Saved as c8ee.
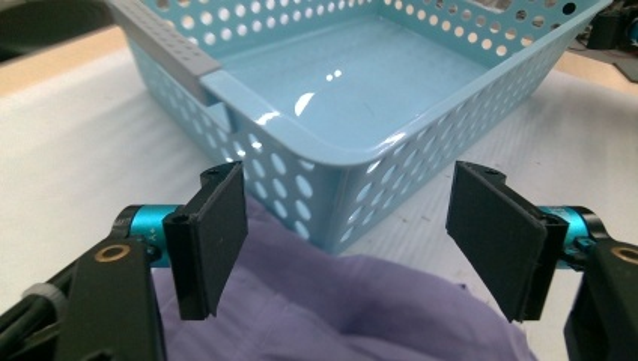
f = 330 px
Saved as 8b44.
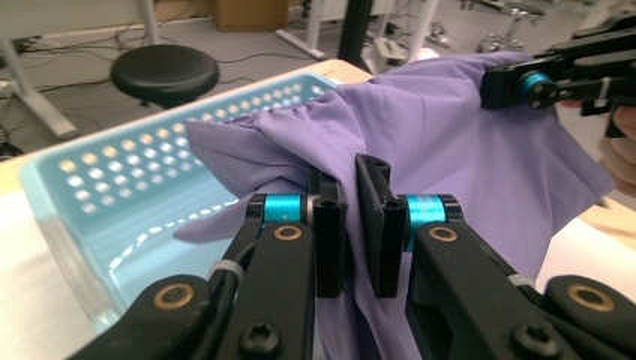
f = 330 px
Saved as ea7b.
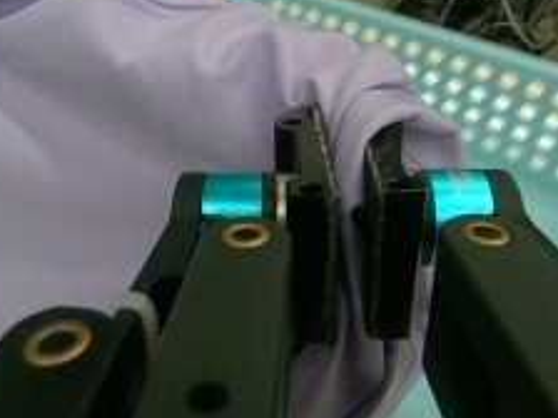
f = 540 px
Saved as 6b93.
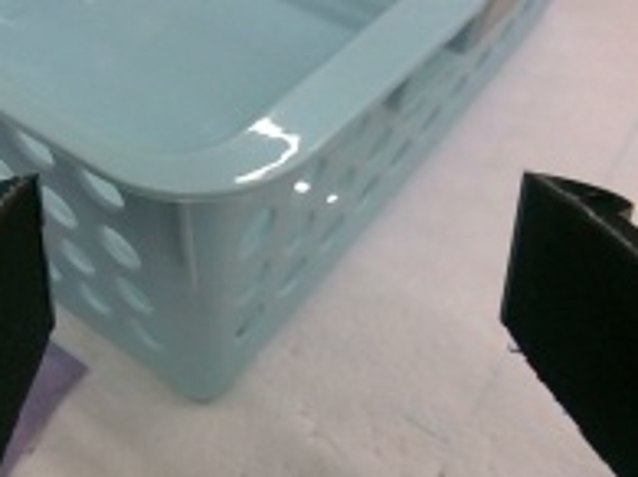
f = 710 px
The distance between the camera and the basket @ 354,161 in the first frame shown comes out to 10.7 centimetres.
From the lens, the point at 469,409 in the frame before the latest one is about 7.0 centimetres away.
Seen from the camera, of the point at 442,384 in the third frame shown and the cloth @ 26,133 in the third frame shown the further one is the cloth @ 26,133 in the third frame shown.
